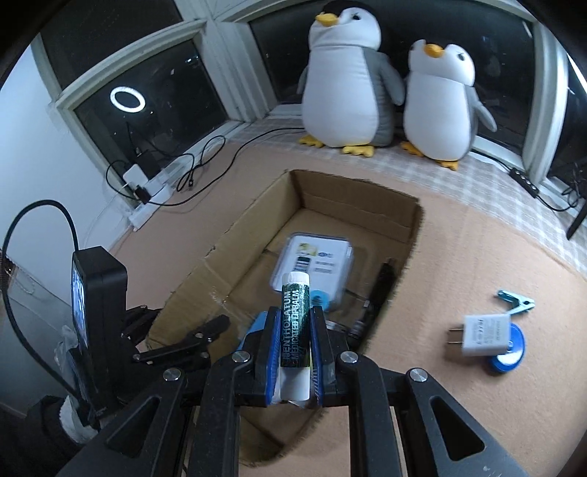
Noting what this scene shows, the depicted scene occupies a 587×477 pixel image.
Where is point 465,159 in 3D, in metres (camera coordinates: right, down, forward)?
(0.304, -0.169, 0.292)

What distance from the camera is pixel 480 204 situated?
236mm

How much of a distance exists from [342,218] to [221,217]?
0.643 feet

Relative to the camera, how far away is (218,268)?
0.772ft

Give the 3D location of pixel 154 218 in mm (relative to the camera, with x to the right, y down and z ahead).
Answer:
(-309, -79, 426)

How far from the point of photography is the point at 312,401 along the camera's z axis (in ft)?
0.516

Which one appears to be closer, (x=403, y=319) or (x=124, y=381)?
(x=124, y=381)

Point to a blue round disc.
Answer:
(508, 356)

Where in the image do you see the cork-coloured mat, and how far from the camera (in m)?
(477, 257), 0.200 m

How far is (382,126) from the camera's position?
1.042 feet

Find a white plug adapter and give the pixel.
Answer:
[481, 336]

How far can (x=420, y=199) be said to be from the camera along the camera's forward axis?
26.7 cm

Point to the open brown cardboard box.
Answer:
[411, 235]

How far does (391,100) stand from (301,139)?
7.94 inches

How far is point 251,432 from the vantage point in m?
0.163

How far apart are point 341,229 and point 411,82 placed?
0.876ft

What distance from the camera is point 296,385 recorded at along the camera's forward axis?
0.337ft

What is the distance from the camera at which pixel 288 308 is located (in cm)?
11.5

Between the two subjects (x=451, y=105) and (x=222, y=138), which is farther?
(x=222, y=138)

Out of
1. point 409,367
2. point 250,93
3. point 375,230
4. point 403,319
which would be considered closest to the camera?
point 409,367

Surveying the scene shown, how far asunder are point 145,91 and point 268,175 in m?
0.414
